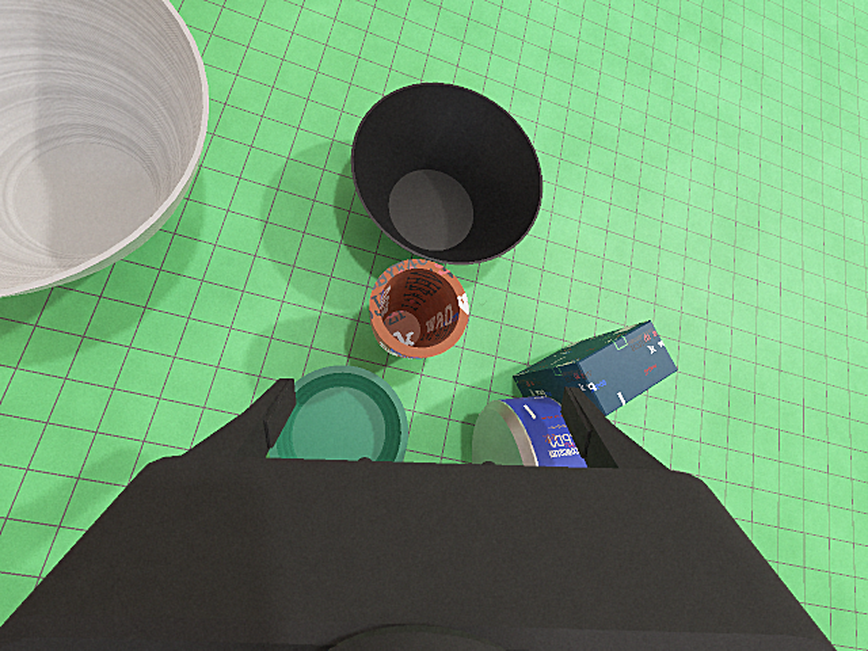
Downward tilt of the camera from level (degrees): 72°
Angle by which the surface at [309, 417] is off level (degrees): 0°
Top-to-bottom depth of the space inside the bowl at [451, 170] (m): 0.048 metres
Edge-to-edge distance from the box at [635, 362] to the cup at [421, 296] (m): 0.053 metres
